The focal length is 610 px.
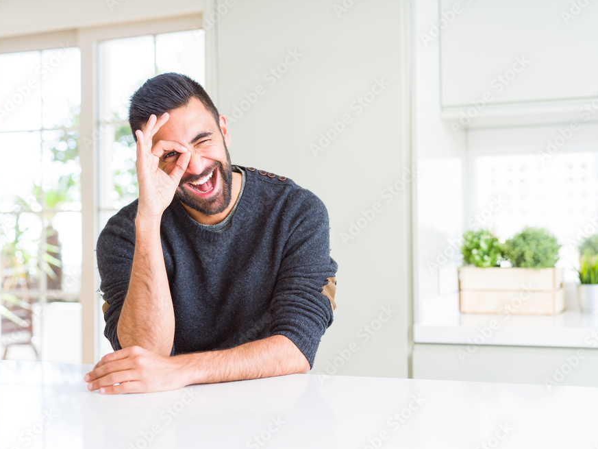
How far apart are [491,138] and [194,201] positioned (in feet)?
5.26

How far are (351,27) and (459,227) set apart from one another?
3.15 ft

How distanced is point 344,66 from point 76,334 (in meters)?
1.73

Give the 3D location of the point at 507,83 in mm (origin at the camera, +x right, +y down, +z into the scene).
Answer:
(719, -487, 2091)

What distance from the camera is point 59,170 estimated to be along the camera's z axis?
9.22 feet

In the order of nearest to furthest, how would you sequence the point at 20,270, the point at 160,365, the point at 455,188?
the point at 160,365 → the point at 455,188 → the point at 20,270

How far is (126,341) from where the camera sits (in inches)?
48.5

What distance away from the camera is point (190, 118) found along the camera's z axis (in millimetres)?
1304

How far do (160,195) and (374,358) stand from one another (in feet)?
3.40

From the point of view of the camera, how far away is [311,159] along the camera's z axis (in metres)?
2.05

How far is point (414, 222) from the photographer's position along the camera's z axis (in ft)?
6.43

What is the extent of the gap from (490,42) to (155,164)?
4.58 feet

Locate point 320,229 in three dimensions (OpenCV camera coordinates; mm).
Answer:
(47, 12, 1343)

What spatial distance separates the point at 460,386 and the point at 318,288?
0.40 m

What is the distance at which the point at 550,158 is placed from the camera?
2451 mm

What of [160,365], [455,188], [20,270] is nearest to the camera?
[160,365]

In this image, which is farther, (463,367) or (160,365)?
(463,367)

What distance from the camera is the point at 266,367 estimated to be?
3.51ft

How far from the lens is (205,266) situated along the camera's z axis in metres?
1.36

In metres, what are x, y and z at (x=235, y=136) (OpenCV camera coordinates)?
(-0.23, -0.31, 2.15)

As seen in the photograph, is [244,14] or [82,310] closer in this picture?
[244,14]

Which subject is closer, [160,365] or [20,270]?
[160,365]

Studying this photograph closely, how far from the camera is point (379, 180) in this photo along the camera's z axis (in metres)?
1.99
